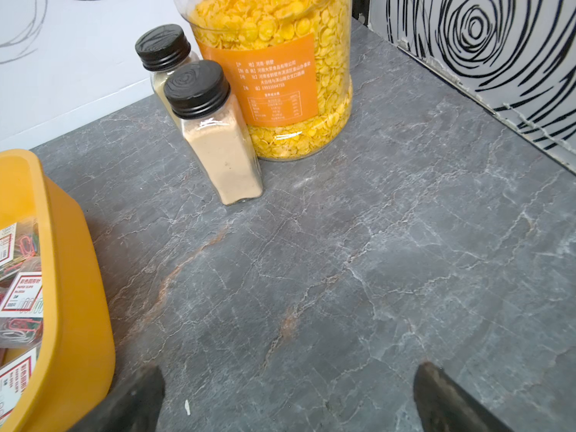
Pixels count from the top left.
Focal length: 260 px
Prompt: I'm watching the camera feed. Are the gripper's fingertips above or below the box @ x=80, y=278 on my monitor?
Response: below

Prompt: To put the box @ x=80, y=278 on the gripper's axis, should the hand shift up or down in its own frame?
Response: down

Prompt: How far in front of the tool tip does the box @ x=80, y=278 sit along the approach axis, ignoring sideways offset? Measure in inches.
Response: around 3.5 in

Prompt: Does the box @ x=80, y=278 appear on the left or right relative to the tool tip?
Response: left

